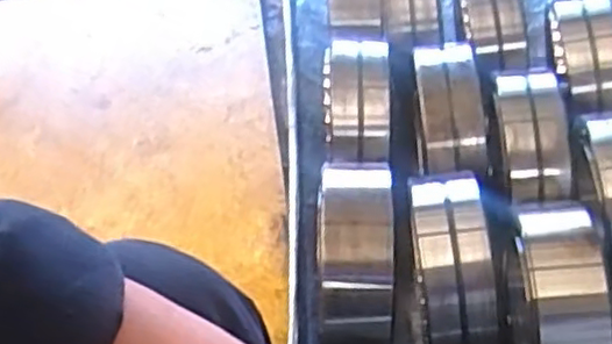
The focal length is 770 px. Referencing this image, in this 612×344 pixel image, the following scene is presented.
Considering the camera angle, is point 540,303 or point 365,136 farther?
point 365,136

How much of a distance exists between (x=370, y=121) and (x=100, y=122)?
537mm

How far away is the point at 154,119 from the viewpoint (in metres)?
1.133

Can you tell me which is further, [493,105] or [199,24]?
[199,24]

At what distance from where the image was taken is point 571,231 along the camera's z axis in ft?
1.906

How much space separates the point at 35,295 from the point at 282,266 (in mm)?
646

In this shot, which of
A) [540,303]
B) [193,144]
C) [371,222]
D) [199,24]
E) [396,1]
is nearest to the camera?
[540,303]

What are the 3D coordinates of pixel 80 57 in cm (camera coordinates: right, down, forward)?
(-34.8, -18.0, 126.6)

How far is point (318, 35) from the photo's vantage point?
101.5 centimetres

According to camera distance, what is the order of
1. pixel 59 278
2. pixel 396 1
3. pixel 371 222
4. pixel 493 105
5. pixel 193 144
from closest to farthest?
1. pixel 59 278
2. pixel 371 222
3. pixel 493 105
4. pixel 396 1
5. pixel 193 144

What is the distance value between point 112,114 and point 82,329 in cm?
89.2

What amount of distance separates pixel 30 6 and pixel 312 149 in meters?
0.712

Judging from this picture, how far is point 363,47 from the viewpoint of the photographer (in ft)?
2.508

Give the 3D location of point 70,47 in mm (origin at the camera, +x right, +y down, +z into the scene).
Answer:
(-371, -200, 1289)

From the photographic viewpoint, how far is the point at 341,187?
65.1 cm

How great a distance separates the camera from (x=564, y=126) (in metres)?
0.678

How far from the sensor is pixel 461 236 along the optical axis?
2.048 ft

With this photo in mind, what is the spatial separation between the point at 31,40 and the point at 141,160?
36.0cm

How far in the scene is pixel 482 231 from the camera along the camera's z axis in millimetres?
622

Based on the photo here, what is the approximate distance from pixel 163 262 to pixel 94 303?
11.1 centimetres

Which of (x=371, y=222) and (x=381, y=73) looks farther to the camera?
(x=381, y=73)

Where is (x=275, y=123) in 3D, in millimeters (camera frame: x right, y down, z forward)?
(-40, -67, 1076)

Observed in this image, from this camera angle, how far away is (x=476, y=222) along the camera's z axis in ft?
2.045
